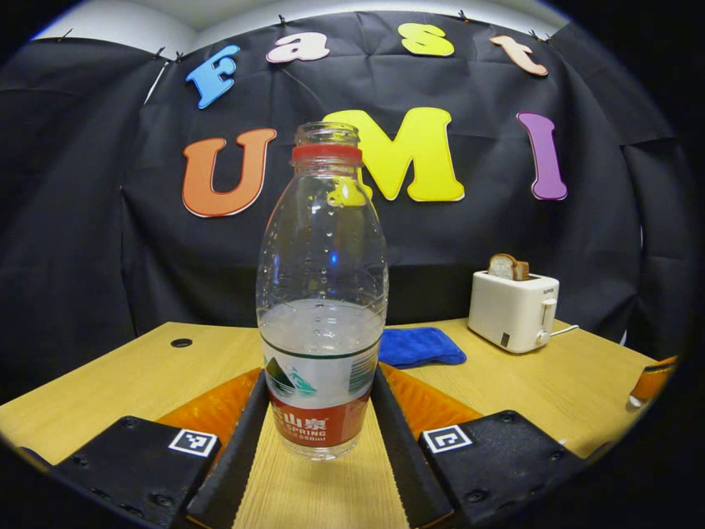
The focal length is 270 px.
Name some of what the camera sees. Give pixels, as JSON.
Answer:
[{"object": "upright water bottle", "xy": [322, 289]}]

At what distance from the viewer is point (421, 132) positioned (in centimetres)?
54.8

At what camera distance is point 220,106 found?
0.59 m

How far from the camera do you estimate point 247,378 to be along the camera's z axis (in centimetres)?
12.0

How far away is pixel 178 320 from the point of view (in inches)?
23.95

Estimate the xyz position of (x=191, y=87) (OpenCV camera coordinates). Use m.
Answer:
(-0.561, -0.740, 0.594)

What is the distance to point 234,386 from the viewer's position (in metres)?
0.11

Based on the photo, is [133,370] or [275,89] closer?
[133,370]

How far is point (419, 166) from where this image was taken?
55.4 cm

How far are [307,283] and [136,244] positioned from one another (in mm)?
788

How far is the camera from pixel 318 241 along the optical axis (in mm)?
93

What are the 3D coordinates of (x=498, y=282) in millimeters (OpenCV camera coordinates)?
(282, 40, 446)

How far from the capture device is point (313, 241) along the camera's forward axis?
9.3cm

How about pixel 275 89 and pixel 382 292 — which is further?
pixel 275 89

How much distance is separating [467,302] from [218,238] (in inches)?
25.11

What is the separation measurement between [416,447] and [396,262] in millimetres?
507

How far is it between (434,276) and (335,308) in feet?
1.69

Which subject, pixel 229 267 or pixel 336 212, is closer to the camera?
pixel 336 212
